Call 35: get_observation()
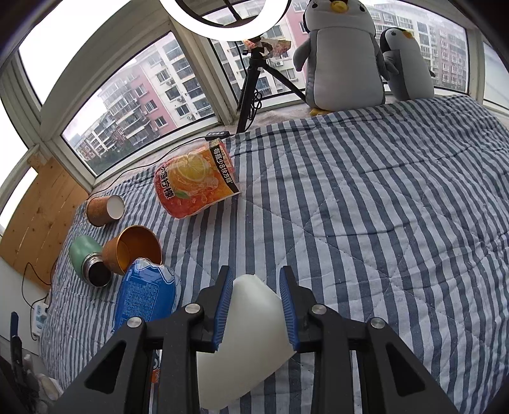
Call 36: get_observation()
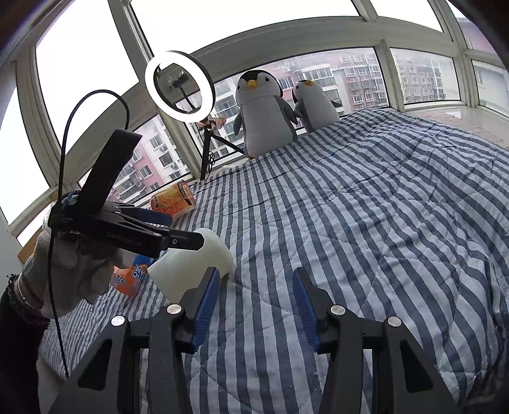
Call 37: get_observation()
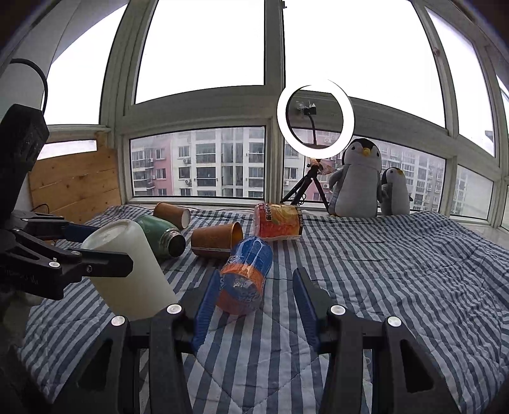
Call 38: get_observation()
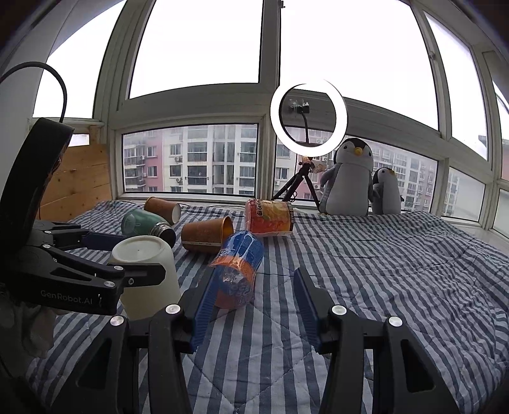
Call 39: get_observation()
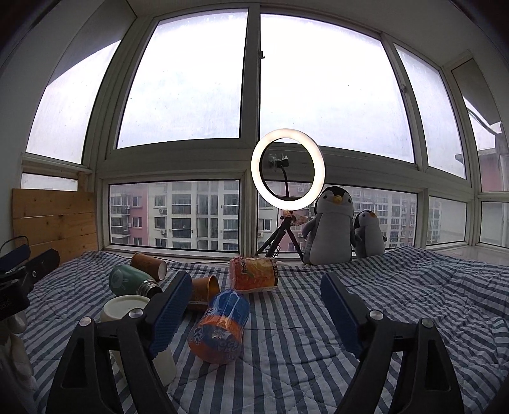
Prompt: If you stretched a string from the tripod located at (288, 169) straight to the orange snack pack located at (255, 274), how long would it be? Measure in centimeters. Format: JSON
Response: {"estimate_cm": 41.4}

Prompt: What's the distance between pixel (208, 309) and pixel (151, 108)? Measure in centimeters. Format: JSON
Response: {"estimate_cm": 86.3}

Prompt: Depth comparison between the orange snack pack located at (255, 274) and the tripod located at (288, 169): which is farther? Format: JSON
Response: {"estimate": "tripod"}

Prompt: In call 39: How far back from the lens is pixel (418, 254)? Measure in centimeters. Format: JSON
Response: {"estimate_cm": 51.1}

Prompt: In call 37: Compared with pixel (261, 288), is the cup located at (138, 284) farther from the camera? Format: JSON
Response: {"estimate": false}

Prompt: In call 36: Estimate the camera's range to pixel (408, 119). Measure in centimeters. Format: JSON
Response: {"estimate_cm": 33.0}

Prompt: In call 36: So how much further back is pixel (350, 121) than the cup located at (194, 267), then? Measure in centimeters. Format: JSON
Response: {"estimate_cm": 25.2}

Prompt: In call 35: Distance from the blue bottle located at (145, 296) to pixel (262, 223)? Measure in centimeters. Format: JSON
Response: {"estimate_cm": 14.9}

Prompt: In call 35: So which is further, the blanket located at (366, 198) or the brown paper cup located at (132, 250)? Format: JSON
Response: {"estimate": "brown paper cup"}

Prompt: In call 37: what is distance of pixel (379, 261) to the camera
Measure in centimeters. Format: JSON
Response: {"estimate_cm": 34.1}

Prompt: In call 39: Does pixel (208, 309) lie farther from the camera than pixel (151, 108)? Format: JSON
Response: {"estimate": false}

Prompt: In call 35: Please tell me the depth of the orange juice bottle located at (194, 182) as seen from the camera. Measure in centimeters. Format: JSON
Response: {"estimate_cm": 21.6}

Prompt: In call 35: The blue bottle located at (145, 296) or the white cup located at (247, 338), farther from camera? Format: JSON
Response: {"estimate": "blue bottle"}

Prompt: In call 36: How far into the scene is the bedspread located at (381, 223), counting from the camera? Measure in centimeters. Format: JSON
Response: {"estimate_cm": 21.3}

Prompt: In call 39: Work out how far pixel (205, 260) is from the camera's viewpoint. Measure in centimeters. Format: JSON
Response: {"estimate_cm": 71.8}

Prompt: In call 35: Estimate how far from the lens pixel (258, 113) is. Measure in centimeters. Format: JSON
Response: {"estimate_cm": 44.3}

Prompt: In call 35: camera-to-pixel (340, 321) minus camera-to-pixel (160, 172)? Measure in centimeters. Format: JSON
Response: {"estimate_cm": -15.2}

